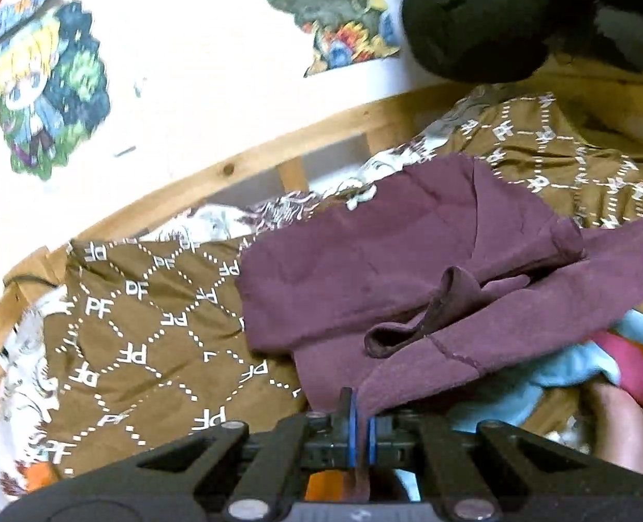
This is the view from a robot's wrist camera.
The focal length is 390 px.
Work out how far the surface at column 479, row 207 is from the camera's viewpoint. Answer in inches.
Looks like 19.0 inches.
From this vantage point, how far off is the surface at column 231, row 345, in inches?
That's 17.2 inches.
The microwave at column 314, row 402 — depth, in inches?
No microwave in view, so I can't say.
